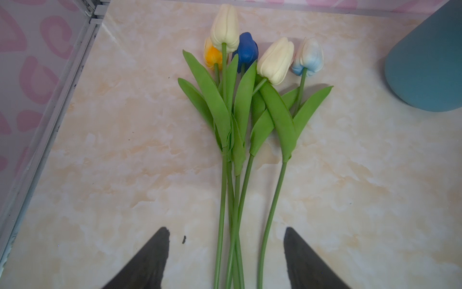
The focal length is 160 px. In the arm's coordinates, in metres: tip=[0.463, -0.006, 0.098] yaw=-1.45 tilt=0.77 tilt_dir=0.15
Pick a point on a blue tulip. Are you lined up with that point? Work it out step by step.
Blue tulip: pixel (247, 48)
Spot straight below the gripper: (224, 221)
Gap right in the picture ≈ 0.029 m
Gap up in the picture ≈ 0.177 m
Picture right, in the arm's axes = (cos(yaw), sin(yaw)) = (cos(-1.45), sin(-1.45)) = (0.121, -0.993)
Picture up, in the arm's axes = (-sin(yaw), cos(yaw)) = (0.993, 0.121)
Move = gap right × picture right + gap up × picture up = 0.029 × (0.121, -0.993) + 0.177 × (0.993, 0.121) = (0.179, -0.007) m
New position = tip + move = (0.463, -0.006) + (0.179, -0.007) = (0.642, -0.013) m
Distance to move = √(0.179² + (-0.007)²) = 0.179 m
Lined up (within 0.02 m)? 0.179 ≥ 0.02, so no
